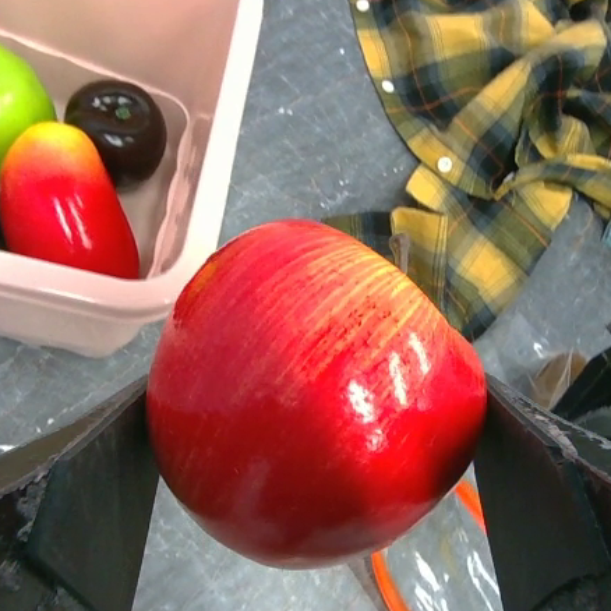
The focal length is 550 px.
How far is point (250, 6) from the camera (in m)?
0.275
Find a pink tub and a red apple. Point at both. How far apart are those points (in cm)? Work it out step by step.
Pink tub: pixel (53, 307), depth ~ 19.3 cm
Red apple: pixel (317, 389), depth ~ 10.3 cm
Difference across the image ~ 9.7 cm
Depth difference = 19.3 - 10.3 = 9.0 cm
Total distance = sqrt(difference across the image**2 + depth difference**2) = sqrt(9.7**2 + 9.0**2) = 13.2 cm
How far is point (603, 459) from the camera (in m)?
0.088
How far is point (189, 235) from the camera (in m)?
0.214
